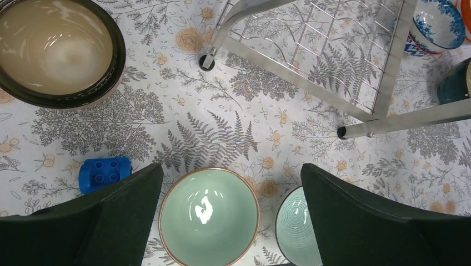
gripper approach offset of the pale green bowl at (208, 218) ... 40 millimetres
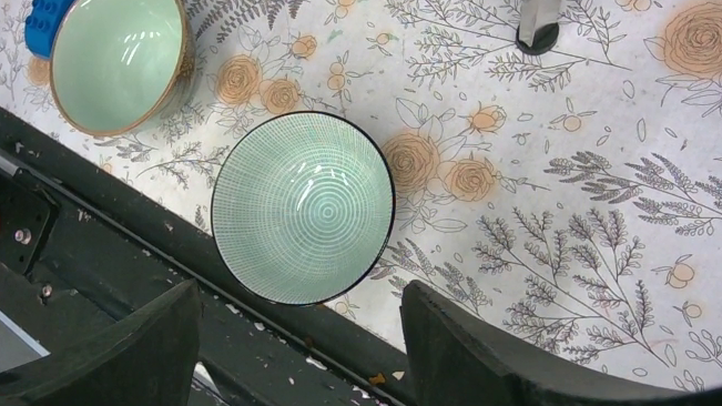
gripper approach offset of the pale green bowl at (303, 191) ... 136 millimetres
